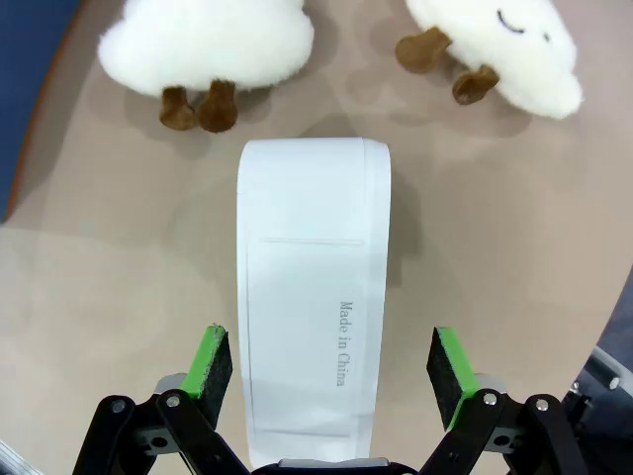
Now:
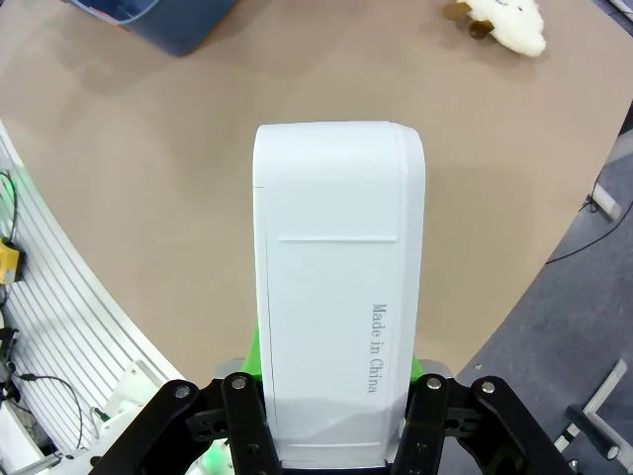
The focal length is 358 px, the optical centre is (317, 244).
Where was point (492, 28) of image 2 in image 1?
[495, 80]
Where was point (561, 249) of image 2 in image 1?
hidden
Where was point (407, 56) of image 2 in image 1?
hidden
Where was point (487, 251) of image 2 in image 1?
hidden
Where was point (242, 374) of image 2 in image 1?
on the gripper
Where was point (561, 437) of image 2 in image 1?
hidden
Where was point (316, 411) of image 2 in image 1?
moved
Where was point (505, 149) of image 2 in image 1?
[518, 286]
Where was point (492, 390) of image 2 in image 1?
on the gripper
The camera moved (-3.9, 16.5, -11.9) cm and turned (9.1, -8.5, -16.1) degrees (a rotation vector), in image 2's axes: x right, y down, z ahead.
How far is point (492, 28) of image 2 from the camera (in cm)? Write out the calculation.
In image 1: (495, 80)
Lens distortion: too large to triangulate
Depth by eye: about 24.7 cm
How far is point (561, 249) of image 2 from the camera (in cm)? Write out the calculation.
In image 1: hidden, so can't triangulate
Depth by eye: about 101.6 cm
